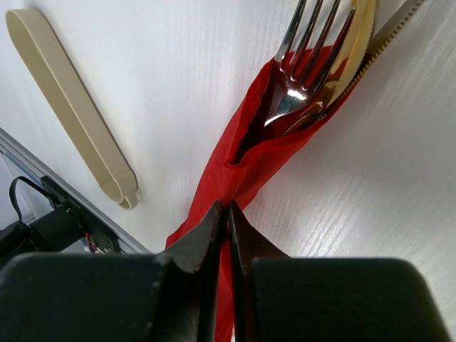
Estimate how much forward motion is left before the fingertips come level with the metal fork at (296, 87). In inches, please. Digits only.
Answer:
0.8
left or right of the gripper, the metal fork?
Answer:
right
How far away from the fingertips is the red napkin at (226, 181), in inches? Digits only.
Answer:
0.8
